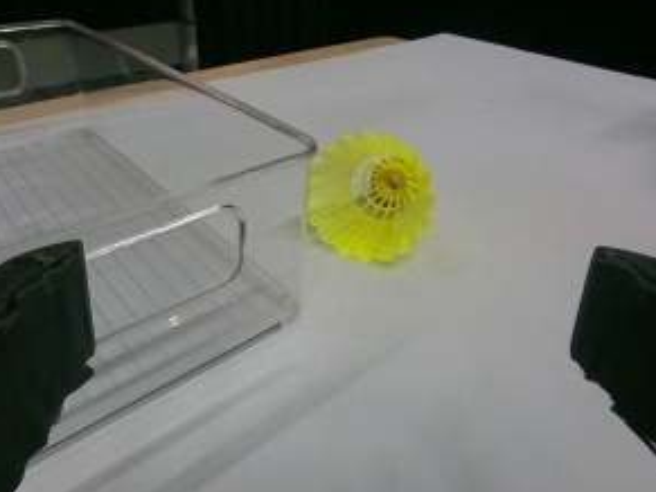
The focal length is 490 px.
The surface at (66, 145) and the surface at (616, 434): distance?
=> ~35.2 cm
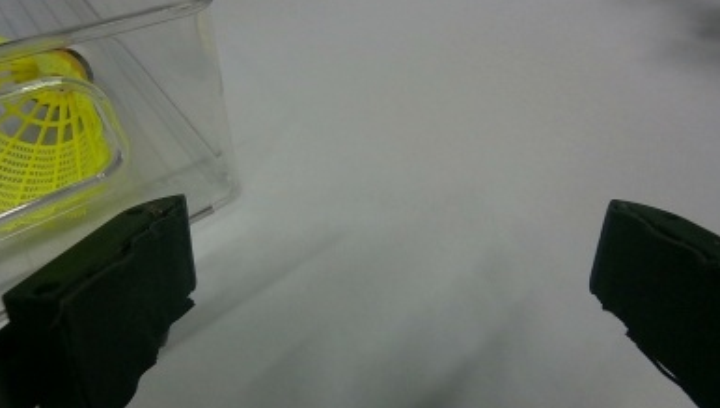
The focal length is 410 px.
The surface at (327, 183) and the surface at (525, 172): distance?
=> ~9.2 cm
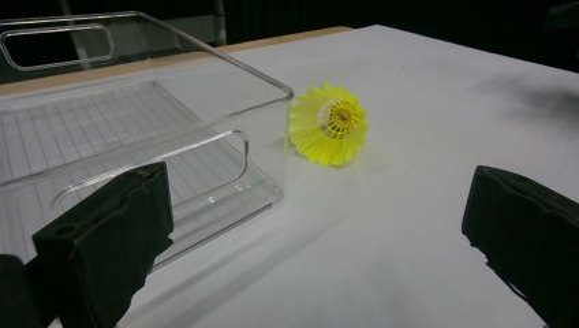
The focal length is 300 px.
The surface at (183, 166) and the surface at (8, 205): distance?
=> ~13.2 cm
